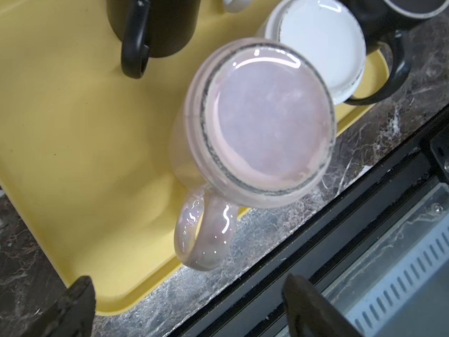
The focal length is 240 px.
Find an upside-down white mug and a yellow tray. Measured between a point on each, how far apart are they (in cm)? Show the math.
Upside-down white mug: at (319, 37), depth ≈ 16.9 cm
Yellow tray: at (20, 92), depth ≈ 20.6 cm
Offset across the image ≈ 24.3 cm
Depth offset = 20.6 - 16.9 = 3.7 cm
Total distance = √(offset across the image² + depth offset²) = √(24.3² + 3.7²) = 24.6 cm
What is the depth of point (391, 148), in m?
0.271
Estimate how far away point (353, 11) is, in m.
0.180
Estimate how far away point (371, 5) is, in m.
0.170
